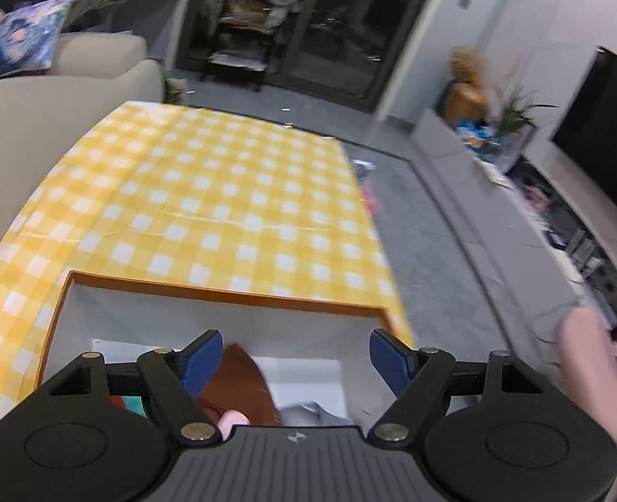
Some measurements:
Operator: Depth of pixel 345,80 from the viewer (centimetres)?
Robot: Roughly 244.1 cm.
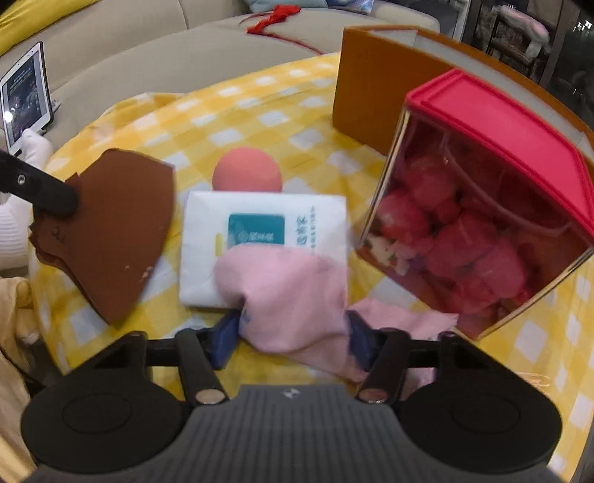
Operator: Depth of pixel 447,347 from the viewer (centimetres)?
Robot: Roughly 7.5 cm.
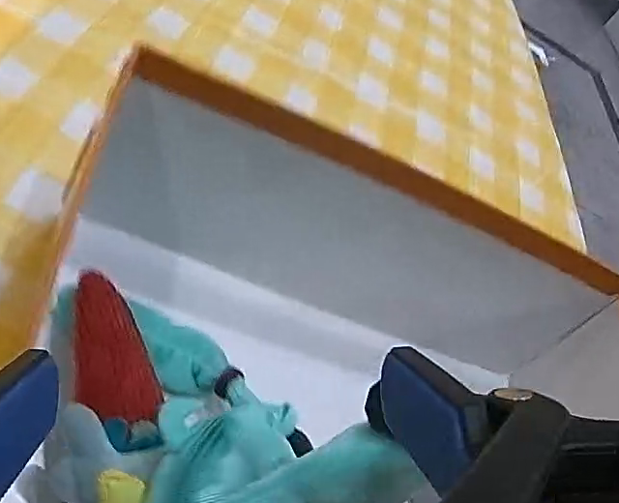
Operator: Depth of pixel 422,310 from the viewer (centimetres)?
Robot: Roughly 39.1 cm.
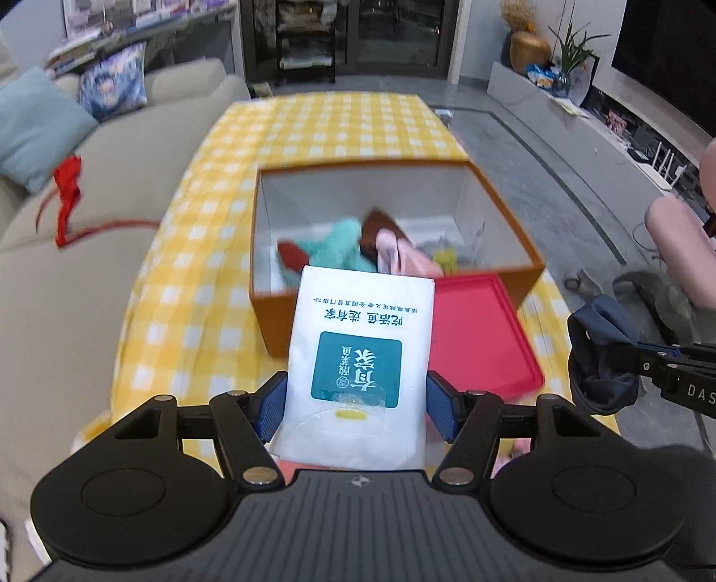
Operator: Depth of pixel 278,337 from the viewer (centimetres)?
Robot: Roughly 31.5 cm.
